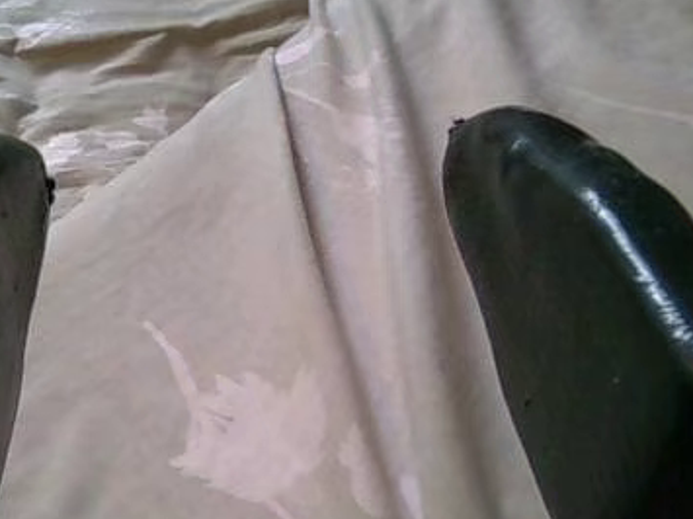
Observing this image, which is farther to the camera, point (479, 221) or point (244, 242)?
point (244, 242)

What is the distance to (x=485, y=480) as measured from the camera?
0.810ft

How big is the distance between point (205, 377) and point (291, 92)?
0.174 meters

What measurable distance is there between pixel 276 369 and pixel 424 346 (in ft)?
0.177

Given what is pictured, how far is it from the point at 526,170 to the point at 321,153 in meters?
0.287

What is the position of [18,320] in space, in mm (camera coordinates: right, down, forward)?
(-38, 7, 86)

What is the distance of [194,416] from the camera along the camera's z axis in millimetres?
276

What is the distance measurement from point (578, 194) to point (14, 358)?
0.061 m

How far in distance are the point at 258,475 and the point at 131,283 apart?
113 mm

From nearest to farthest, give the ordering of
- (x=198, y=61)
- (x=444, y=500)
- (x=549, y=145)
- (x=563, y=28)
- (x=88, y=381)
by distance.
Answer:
(x=549, y=145), (x=444, y=500), (x=88, y=381), (x=563, y=28), (x=198, y=61)

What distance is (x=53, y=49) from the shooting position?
596mm

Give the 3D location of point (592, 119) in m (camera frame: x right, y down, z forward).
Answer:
(0.105, -0.060, 0.356)

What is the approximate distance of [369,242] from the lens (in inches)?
12.55

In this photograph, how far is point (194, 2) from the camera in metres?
0.620

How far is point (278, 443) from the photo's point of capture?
0.263 meters

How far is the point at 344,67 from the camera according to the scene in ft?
1.328

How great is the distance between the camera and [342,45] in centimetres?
42.0

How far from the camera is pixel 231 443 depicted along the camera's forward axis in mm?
266

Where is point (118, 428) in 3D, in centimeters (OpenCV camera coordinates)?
(-8.4, 6.2, 27.7)

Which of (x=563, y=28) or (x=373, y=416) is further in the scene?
(x=563, y=28)

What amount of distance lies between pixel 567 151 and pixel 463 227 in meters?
0.023

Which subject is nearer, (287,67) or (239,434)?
(239,434)

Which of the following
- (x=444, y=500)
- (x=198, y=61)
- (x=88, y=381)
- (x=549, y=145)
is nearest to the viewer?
(x=549, y=145)
